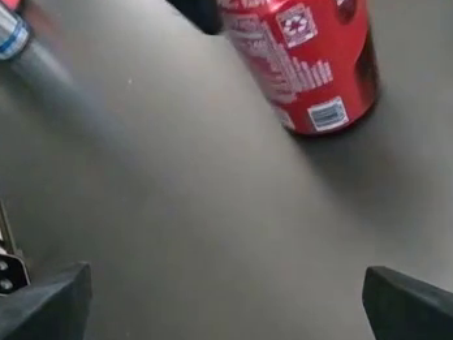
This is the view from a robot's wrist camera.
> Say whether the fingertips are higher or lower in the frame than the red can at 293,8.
The fingertips are lower in the frame.
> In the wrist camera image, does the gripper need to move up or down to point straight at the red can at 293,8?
Up, toward the red can at 293,8.
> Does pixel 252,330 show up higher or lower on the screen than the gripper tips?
Pixel 252,330 is lower in the picture.
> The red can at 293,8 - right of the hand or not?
Yes.
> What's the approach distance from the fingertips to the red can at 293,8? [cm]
Approximately 9.7cm.
